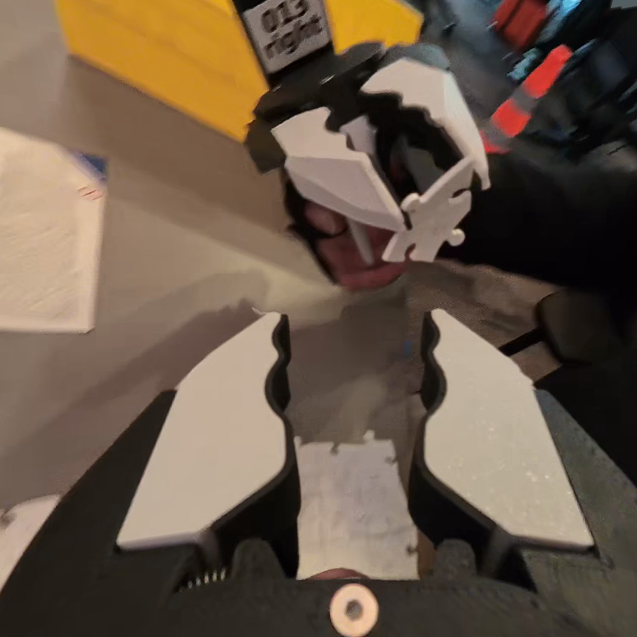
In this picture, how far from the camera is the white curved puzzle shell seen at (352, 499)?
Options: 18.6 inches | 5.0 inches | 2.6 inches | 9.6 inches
9.6 inches
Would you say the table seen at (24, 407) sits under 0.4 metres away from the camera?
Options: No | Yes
Yes
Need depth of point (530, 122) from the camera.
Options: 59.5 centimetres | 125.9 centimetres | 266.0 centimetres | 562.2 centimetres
266.0 centimetres
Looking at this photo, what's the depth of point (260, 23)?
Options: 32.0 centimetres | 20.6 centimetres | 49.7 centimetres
20.6 centimetres
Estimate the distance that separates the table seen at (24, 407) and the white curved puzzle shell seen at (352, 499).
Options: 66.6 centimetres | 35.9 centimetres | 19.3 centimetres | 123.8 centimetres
19.3 centimetres
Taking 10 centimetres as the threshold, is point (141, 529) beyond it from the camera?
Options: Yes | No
No
